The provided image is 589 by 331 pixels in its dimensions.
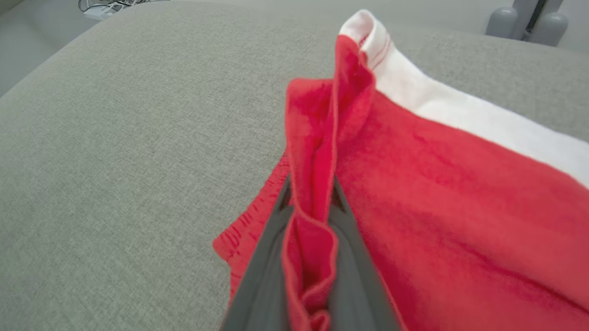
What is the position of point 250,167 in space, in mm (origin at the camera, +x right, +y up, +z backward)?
(-30, -1, -187)

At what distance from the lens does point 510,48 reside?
0.218 metres

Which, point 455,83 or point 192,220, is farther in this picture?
point 455,83

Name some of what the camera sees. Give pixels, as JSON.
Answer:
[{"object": "garment", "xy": [315, 181]}]

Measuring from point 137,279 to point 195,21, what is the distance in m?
0.303

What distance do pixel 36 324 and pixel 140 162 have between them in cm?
11.4

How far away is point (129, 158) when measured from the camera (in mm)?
219

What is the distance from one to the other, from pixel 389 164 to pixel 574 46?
0.508 m

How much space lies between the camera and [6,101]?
32.5 cm

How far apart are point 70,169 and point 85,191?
3.5 cm

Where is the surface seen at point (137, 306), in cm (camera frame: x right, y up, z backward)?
(-8.7, -7.8, -15.7)

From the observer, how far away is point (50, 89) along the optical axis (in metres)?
0.313

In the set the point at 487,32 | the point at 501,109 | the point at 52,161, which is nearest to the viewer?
the point at 501,109

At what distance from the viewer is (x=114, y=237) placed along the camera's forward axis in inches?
7.20

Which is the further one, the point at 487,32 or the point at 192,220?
the point at 487,32

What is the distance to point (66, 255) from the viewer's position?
184 mm

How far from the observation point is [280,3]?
0.642m

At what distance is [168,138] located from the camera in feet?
0.723
